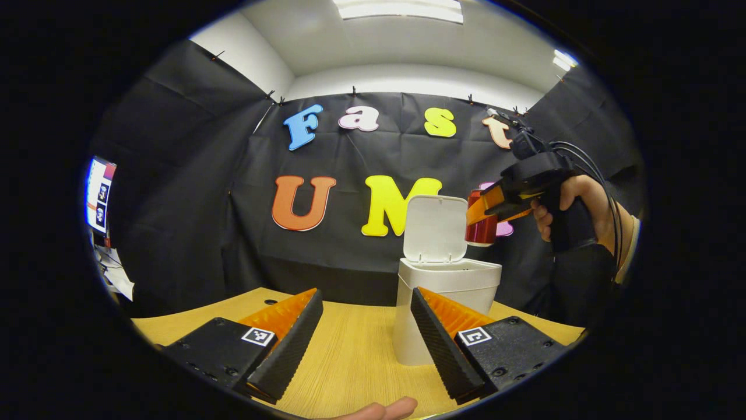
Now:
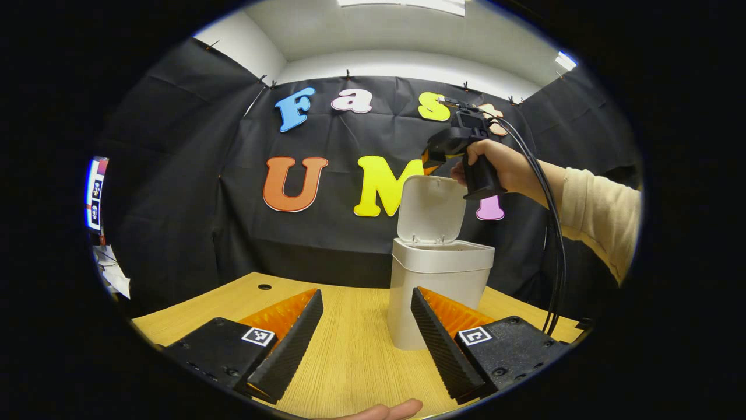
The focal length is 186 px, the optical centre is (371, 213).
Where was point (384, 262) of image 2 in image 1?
[391, 281]
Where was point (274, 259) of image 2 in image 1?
[282, 276]
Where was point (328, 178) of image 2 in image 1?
[336, 198]
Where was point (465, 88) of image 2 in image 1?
[470, 102]
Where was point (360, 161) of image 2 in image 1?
[368, 180]
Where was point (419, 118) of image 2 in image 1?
[425, 135]
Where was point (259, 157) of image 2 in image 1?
[268, 175]
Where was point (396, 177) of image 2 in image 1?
[404, 197]
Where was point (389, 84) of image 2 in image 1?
[394, 100]
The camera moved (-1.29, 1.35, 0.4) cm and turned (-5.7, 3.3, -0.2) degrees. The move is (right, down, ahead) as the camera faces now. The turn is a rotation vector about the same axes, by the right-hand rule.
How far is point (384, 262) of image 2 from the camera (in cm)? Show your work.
Match in image 1: (391, 281)
Lens distortion: too large to triangulate
Depth ≈ 75.5 cm
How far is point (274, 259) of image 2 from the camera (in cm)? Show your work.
Match in image 1: (282, 276)
Lens distortion: too large to triangulate
Depth ≈ 69.8 cm
